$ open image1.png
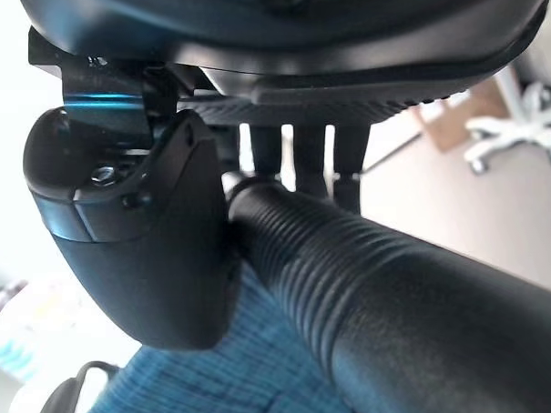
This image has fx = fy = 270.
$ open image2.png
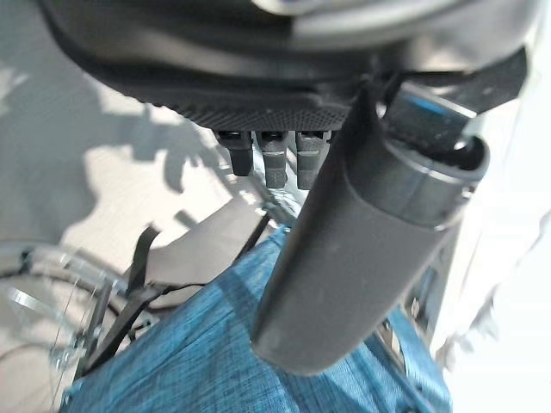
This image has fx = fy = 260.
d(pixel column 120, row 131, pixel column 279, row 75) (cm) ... 65
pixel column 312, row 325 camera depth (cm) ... 8
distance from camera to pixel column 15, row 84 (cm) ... 46
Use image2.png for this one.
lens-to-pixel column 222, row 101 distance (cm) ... 6
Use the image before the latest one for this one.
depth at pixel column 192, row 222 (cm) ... 8
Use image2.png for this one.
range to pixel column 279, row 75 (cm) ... 6
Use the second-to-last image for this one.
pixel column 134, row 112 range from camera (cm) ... 6
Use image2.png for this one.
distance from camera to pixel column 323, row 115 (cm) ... 7
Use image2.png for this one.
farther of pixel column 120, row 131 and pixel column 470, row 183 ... pixel column 120, row 131
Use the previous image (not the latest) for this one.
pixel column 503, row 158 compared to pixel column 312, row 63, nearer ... pixel column 312, row 63
